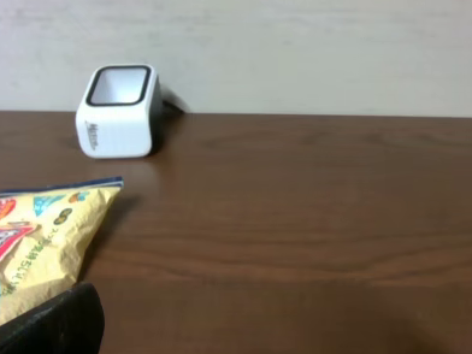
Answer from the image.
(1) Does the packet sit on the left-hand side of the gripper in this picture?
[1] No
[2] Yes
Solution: [2] Yes
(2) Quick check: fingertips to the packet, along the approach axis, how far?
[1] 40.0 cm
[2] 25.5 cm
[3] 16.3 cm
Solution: [3] 16.3 cm
